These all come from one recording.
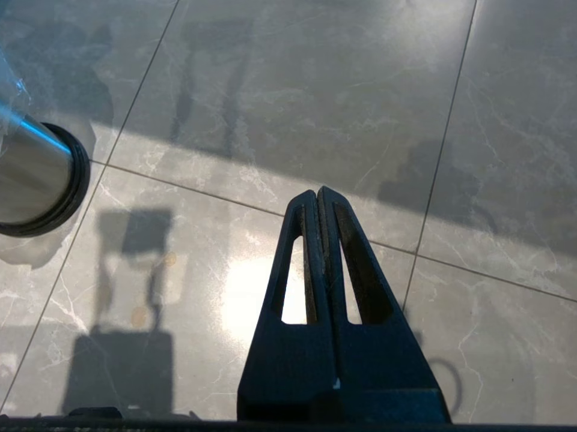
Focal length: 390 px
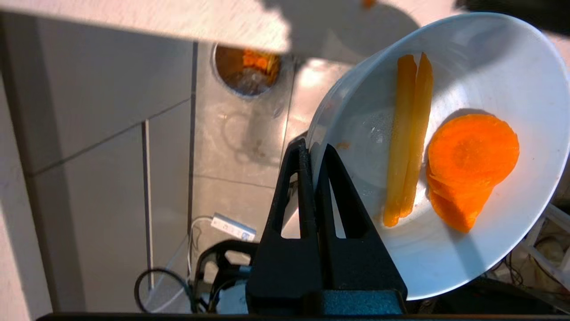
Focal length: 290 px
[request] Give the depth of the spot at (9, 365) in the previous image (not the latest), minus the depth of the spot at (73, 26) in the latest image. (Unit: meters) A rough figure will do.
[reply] 0.20 meters
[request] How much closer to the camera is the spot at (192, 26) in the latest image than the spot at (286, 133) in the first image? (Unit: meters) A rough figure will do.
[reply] 0.44 meters
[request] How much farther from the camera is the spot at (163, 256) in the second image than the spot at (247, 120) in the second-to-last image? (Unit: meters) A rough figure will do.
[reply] 0.31 meters
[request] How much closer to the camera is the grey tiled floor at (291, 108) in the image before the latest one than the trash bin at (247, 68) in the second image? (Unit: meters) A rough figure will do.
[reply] 0.24 meters
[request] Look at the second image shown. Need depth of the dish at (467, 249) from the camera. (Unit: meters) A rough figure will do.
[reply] ~0.20 meters
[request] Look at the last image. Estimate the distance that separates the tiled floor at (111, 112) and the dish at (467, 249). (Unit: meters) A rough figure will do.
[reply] ~0.65 meters
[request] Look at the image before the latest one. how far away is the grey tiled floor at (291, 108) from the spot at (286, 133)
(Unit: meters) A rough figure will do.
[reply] ~0.05 meters
